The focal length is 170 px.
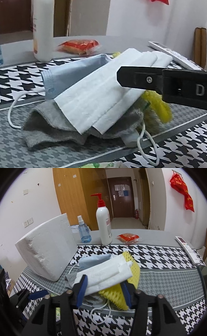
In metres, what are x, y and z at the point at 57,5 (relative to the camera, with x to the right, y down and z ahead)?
(-0.659, -1.300, 2.492)

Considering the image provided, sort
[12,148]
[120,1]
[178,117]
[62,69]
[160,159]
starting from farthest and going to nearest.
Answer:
[120,1] > [178,117] > [62,69] > [160,159] > [12,148]

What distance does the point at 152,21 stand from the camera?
1583 millimetres

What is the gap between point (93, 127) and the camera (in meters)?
0.151

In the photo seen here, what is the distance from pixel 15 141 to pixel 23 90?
9.6 centimetres

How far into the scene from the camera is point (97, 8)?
1468 millimetres

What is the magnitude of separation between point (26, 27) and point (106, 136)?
386.7cm

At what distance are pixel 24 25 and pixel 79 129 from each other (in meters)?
3.854

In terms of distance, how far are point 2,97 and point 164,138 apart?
0.221 meters

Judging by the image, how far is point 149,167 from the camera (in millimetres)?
155

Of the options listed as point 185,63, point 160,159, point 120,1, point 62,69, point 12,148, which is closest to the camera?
point 12,148

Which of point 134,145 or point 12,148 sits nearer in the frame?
point 12,148

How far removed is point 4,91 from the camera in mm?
219

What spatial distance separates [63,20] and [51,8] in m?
2.601

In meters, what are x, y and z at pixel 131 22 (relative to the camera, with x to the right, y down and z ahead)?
(0.271, -0.567, 1.485)

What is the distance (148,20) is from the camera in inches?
61.32

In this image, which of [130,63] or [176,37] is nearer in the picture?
[130,63]

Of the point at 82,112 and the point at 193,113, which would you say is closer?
the point at 82,112

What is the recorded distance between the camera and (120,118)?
0.554 ft

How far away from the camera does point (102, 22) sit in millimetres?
1435

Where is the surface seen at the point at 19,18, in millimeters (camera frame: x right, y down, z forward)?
(-1681, -1516, 3217)

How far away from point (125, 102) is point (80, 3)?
1.813 m

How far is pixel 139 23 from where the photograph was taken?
1533 millimetres
